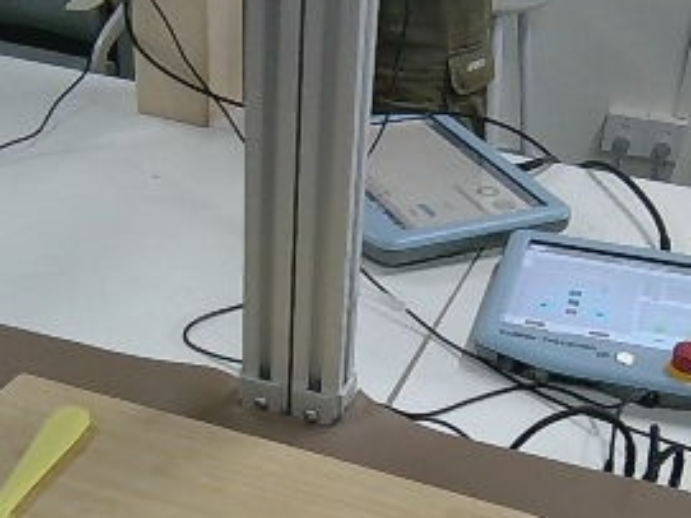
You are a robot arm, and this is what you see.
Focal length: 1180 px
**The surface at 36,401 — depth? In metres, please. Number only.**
0.697

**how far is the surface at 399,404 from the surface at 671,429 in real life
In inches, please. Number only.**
8.4

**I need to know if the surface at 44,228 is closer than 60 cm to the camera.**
No

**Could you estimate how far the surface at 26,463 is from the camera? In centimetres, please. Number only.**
63.9

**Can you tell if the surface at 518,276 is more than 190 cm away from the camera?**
No

